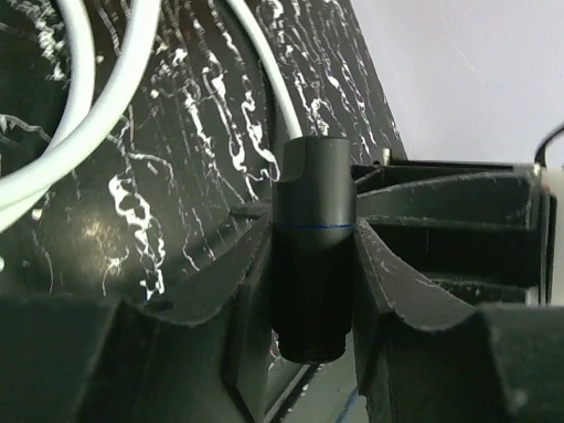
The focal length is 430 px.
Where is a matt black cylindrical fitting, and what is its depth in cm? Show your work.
Location: (314, 191)
Endpoints: (310, 363), (315, 137)
Size in pixels = √((315 - 310)² + (363 - 137)²) = 226 px
True size ≈ 6.2 cm
Depth = focal length · true size / size in pixels = 430 · 6.2 / 226 = 11.8 cm
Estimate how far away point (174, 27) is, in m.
0.391
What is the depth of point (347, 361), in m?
0.473
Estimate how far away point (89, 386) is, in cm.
3.1
